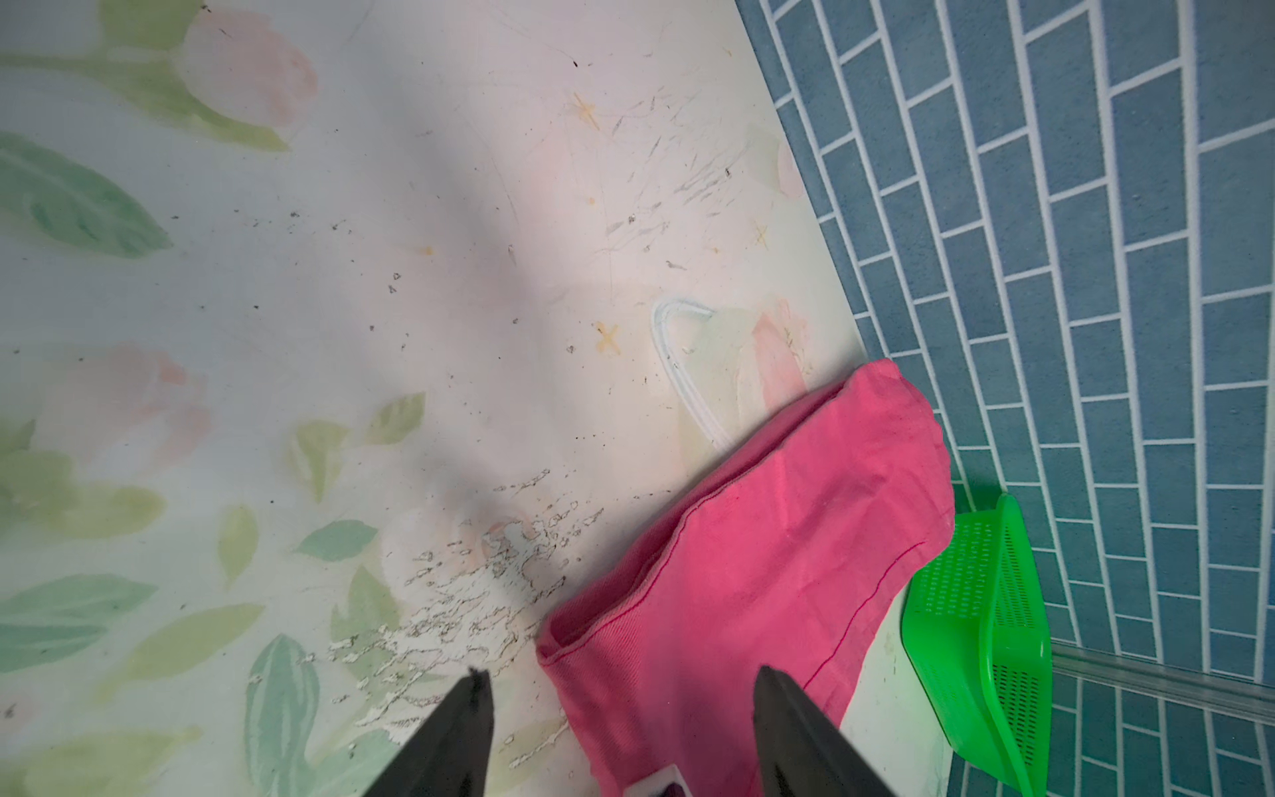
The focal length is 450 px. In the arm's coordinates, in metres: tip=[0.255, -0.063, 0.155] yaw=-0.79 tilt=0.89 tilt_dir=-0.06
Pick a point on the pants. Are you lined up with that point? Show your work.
Pants: at (754, 552)
Spot straight below the gripper: (407, 564)
Gap right in the image: about 0.248 m
Gap up in the image: about -0.024 m, after correcting for the viewing angle (in raw pixels, the point is above the landing spot)
Image right, in the arm's axes = (cos(yaw), sin(yaw)) = (cos(-0.79), sin(-0.79)) = (0.704, -0.710)
Image up, in the arm's axes = (-sin(yaw), cos(yaw)) = (0.710, 0.704)
Move = gap right * image right + gap up * image up = 0.248 * (0.704, -0.710) + (-0.024) * (0.710, 0.704) = (0.158, -0.193) m
Goal = tip + move = (0.255, -0.063) + (0.158, -0.193) = (0.413, -0.256) m
Length of the move = sqrt(0.158^2 + (-0.193)^2) = 0.249 m
Lined up (within 0.02 m)? 0.249 >= 0.02, so no
